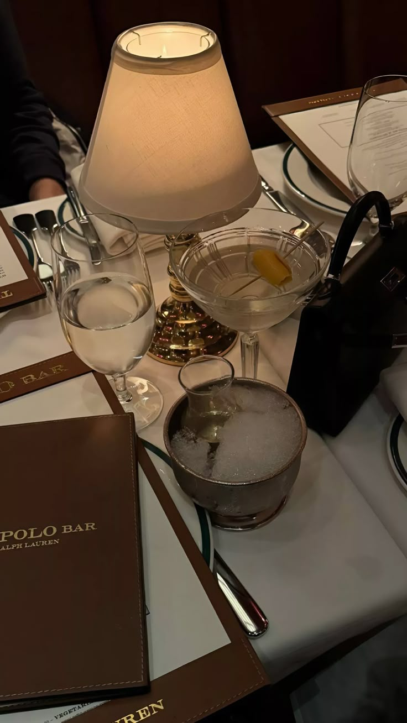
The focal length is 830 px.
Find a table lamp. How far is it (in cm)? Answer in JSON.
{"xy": [171, 158], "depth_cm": 70.0}
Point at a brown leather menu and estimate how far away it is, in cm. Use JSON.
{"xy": [324, 128], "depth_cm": 103.0}
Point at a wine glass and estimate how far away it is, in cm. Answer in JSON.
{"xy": [108, 304], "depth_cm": 71.3}
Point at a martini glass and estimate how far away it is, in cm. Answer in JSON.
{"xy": [236, 269], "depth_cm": 73.4}
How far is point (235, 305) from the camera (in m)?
0.655
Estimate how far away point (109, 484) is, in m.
0.648
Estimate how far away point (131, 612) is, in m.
0.580
